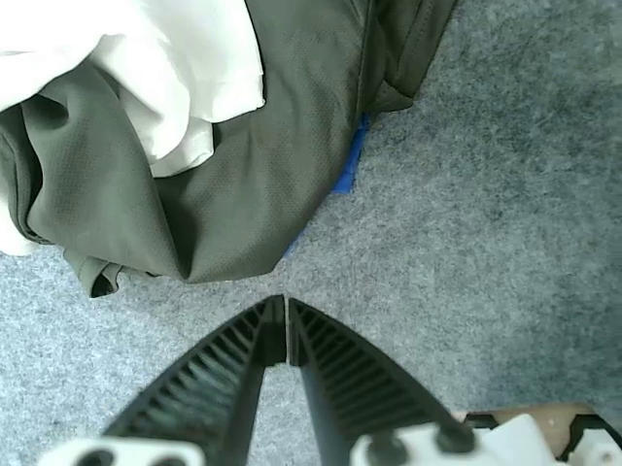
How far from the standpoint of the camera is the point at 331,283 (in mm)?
255

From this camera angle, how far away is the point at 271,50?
195 millimetres

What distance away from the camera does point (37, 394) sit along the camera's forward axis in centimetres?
31.5

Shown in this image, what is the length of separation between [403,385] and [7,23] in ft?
0.659

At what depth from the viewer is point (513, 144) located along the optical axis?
22.5 cm

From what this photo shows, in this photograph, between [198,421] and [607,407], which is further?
[607,407]

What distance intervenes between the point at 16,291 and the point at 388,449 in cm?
32.5

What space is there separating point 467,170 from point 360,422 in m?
0.180

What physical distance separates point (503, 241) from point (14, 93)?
0.778 ft

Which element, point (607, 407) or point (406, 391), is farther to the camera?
point (607, 407)

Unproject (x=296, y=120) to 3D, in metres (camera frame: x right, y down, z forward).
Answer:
(-0.005, -0.049, 0.191)

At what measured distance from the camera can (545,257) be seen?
22.7 centimetres

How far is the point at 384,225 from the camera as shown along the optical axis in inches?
9.62

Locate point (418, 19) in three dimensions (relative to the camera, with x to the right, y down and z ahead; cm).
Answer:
(5.5, -10.8, 22.2)

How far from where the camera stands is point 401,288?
0.804 ft

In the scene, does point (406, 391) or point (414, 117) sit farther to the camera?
point (414, 117)

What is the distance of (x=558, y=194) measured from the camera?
222 mm

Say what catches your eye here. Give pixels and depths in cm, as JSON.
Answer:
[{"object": "rumpled white shirt", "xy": [166, 68], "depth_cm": 16.9}]
